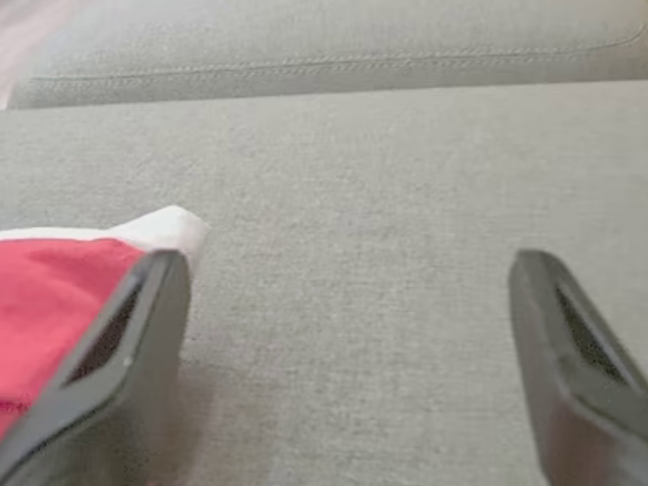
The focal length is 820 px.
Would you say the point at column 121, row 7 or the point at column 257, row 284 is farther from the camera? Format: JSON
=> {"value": "point at column 121, row 7"}
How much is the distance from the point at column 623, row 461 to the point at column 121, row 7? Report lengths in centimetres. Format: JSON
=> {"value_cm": 71.8}
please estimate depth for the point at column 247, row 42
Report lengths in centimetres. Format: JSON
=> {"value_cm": 64.5}
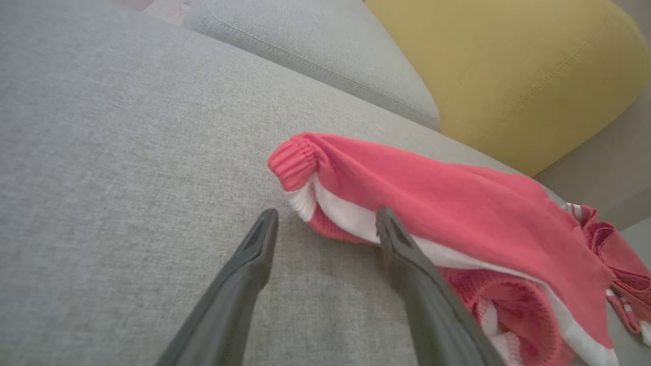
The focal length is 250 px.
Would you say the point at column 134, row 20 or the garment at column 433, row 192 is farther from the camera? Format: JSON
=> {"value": "point at column 134, row 20"}
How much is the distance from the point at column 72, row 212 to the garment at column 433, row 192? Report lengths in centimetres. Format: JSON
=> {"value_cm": 16.2}
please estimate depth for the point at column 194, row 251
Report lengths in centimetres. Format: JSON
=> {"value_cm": 10.3}
